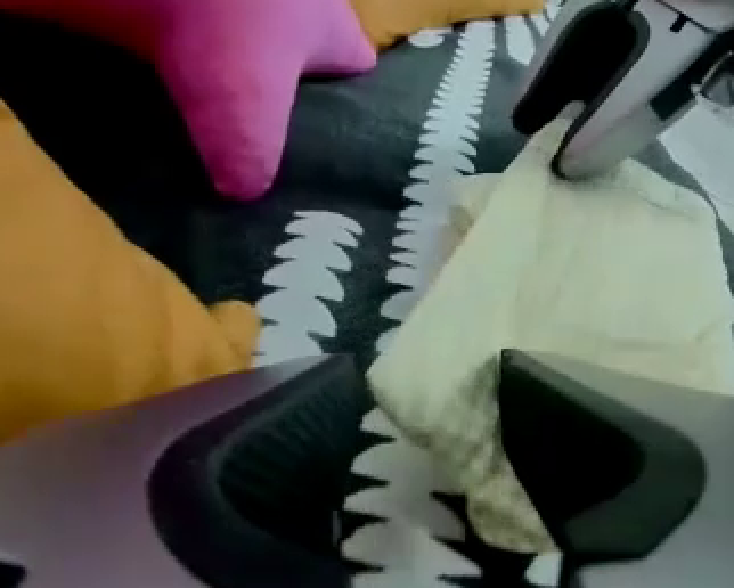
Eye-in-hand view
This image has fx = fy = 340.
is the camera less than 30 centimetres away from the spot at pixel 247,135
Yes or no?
Yes.
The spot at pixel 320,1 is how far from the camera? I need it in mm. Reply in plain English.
From where the picture was taken, the spot at pixel 320,1 is about 218 millimetres away.
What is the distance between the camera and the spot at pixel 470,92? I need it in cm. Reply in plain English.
Measured from the camera, the spot at pixel 470,92 is 29.2 centimetres away.
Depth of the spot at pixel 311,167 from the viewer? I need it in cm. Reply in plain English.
The distance from the camera to the spot at pixel 311,167 is 24.9 centimetres.
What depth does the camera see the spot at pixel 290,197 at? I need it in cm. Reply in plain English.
The z-distance from the camera to the spot at pixel 290,197 is 23.9 centimetres.
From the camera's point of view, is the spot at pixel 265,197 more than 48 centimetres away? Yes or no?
No.
